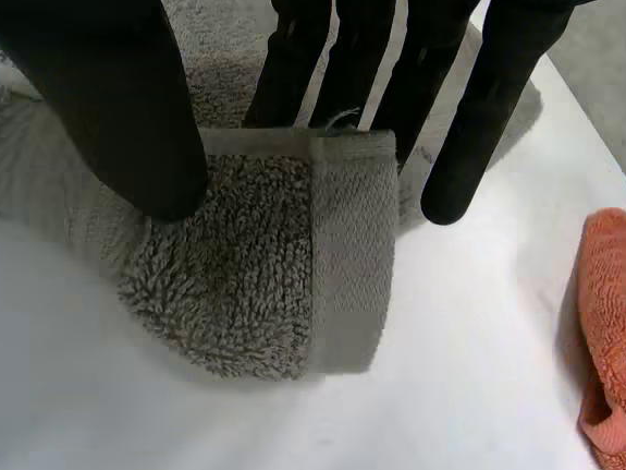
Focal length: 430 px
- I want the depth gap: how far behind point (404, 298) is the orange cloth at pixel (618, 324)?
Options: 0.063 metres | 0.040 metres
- 0.040 metres
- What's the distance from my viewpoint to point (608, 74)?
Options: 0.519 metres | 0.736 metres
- 0.519 metres
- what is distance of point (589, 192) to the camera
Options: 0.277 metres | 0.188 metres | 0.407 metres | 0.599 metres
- 0.407 metres
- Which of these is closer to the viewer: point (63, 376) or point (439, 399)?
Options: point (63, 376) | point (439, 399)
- point (63, 376)
